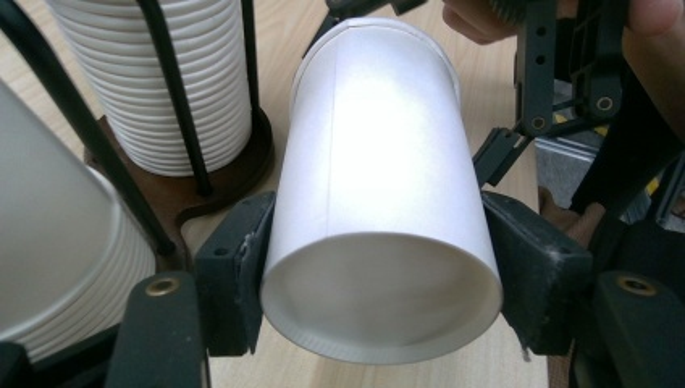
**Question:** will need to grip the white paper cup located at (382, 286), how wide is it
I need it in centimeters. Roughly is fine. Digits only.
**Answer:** 5

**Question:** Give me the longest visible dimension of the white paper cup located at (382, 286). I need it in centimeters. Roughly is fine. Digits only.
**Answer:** 10

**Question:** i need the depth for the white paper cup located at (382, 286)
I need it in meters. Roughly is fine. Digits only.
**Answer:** 0.07

